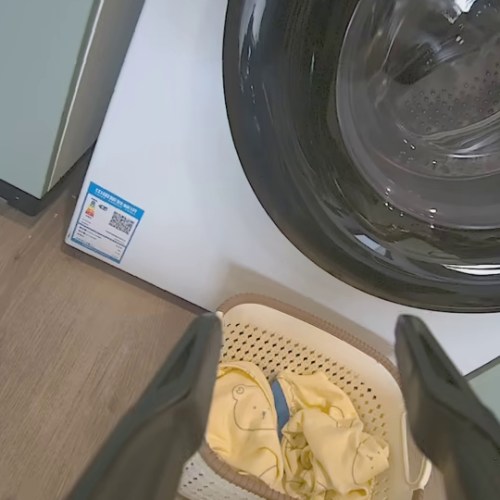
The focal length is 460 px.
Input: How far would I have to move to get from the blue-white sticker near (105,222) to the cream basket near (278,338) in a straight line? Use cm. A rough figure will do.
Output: 26 cm
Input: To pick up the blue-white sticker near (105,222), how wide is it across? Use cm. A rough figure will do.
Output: 7 cm
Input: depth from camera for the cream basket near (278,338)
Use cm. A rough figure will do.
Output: 61 cm
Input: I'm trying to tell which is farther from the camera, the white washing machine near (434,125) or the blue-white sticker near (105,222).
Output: the blue-white sticker
